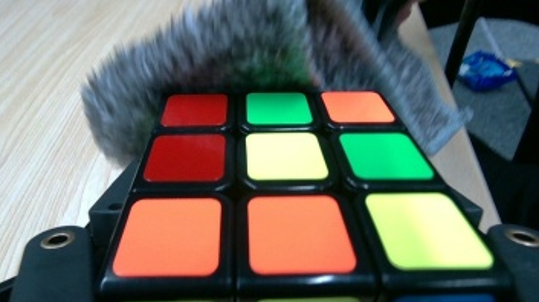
Query: Tell me how wide the blue packet is. Roughly is fine.
Result: 16 centimetres
Query: Determine the distance from the cube seen at (290,199) to the cloth seen at (229,52). Roughly is fine.
Result: 5 centimetres
